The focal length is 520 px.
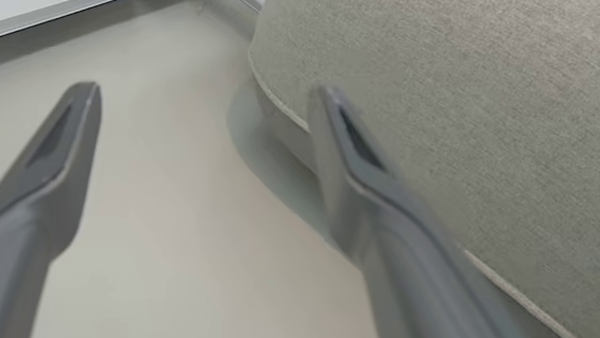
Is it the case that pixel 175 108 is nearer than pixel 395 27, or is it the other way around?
pixel 395 27

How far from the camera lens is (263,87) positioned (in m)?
0.490

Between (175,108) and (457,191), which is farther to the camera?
(175,108)

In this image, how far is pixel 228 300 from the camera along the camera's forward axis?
1.543 feet

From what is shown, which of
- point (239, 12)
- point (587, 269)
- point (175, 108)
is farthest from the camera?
point (239, 12)

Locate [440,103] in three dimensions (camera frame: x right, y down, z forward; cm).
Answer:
(9.7, -4.8, 38.5)

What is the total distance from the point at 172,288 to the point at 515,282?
10.42 inches

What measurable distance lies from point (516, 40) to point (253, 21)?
1.512 ft

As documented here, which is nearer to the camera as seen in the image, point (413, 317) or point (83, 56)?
point (413, 317)

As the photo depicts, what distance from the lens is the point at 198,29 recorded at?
69.0cm

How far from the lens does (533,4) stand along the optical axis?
33.7 centimetres

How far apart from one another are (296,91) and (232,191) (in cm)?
14.0

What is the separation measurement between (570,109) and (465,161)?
77 mm

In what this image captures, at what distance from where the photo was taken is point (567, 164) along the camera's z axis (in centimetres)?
36.0

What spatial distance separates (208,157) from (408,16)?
0.894ft

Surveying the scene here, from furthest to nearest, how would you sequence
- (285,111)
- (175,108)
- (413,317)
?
(175,108) → (285,111) → (413,317)

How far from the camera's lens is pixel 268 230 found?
0.530m

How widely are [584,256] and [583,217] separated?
30mm

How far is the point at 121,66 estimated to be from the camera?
0.598m

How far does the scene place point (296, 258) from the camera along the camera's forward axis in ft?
1.711

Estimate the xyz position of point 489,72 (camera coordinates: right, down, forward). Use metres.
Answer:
(0.121, -0.064, 0.358)

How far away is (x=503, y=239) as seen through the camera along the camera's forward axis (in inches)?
16.32

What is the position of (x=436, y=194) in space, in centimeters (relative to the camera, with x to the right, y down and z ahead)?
(10.1, 1.6, 42.8)
